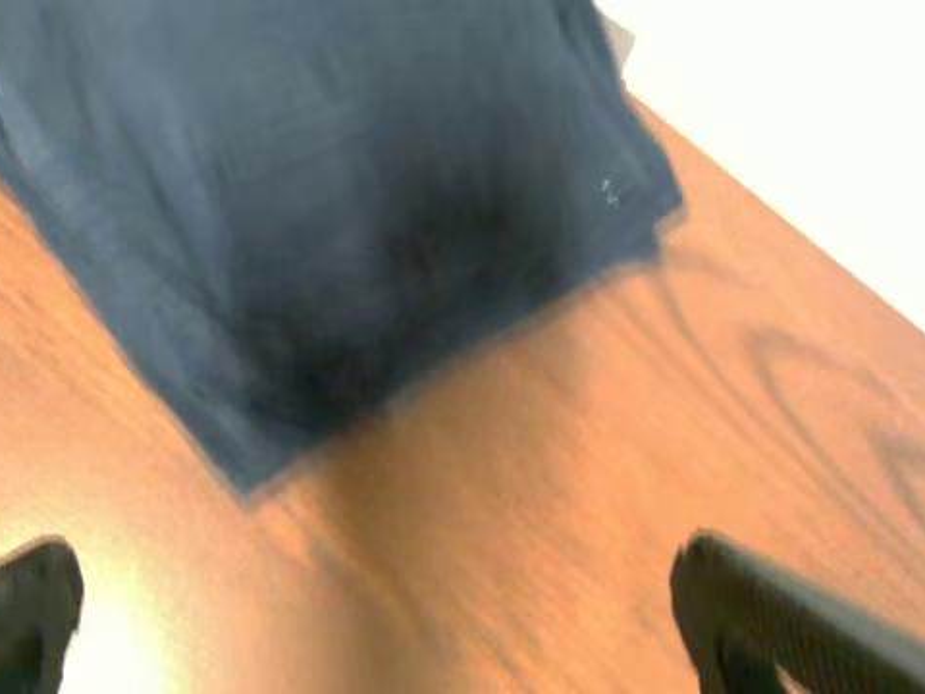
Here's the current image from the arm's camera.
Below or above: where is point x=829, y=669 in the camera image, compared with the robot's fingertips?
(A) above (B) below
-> B
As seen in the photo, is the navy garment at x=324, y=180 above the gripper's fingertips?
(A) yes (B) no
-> A
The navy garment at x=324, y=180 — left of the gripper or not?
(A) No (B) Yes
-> B
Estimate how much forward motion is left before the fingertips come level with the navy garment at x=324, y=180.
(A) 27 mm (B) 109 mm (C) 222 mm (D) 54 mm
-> C
